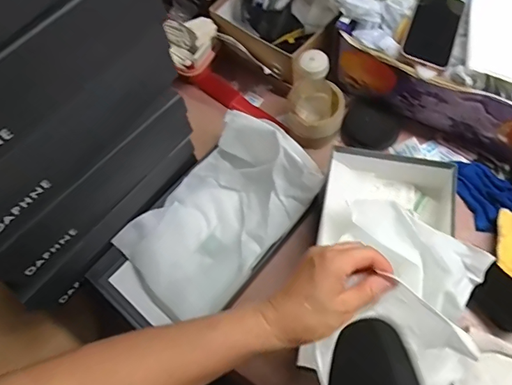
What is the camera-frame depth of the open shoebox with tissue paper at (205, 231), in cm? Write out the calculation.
Edges: (292, 139), (128, 321)
Actual span across the view ≈ 36.6 cm
Span in pixels = √((292 - 128)² + (321 - 139)²) = 245 px
Focal length ≈ 450 px
Depth = focal length · actual span / span in pixels = 450 · 36.6 / 245 = 67.2 cm
